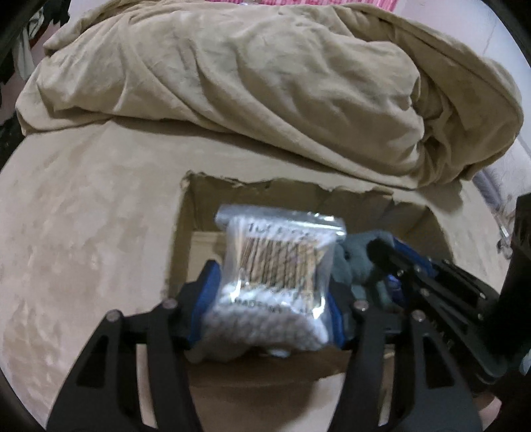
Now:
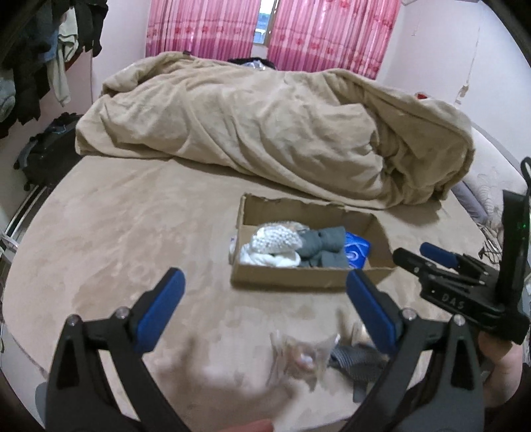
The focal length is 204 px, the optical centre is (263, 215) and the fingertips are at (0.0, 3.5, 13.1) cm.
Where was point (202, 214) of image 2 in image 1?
[135, 208]
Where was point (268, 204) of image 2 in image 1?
[245, 192]
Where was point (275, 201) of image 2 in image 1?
[258, 185]
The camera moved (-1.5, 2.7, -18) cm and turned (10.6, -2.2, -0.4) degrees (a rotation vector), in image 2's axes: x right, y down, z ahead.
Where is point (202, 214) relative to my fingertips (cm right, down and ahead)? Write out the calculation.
Same point in image 1: (135, 208)
Lens distortion: too large to triangulate
Depth by eye ~ 35.5 cm
Right of the camera ~ -10.9 cm
Down from the camera ~ -0.1 cm
Offset = (right, down, depth) - fingertips = (-10.9, -0.1, 35.5) - (0.0, 3.5, 13.1) = (-10.9, -3.6, 22.4) cm
Between the fingers? no
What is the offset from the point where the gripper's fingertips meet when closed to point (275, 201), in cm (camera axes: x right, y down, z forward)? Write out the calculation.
Same point in image 1: (258, 185)
Lens distortion: small
Without the rotation = (258, 185) rotated by (-10.6, 2.2, 0.4) degrees = (266, 223)
Shift in y = 223 - 201 = 22 px
Pixels from centre = 223 - 215 = 8 px
Depth = (focal length * move down - pixels from centre * move ahead) / shift = (204 * 2.7 - 8 * (-18)) / 22 = (550.8 - (-144)) / 22 = 694.8 / 22 = 31.6 cm
Right of the camera = (x - centre x) * depth / focal length = (275 - 263) * 31.6 / 204 = 1.9 cm
Down from the camera = (y - centre y) * depth / focal length = (201 - 215) * 31.6 / 204 = -2.2 cm
Offset = (right, down, depth) - fingertips = (1.9, -2.2, 31.6) - (0.0, 3.5, 13.1) = (1.9, -5.7, 18.5) cm
Between the fingers? no
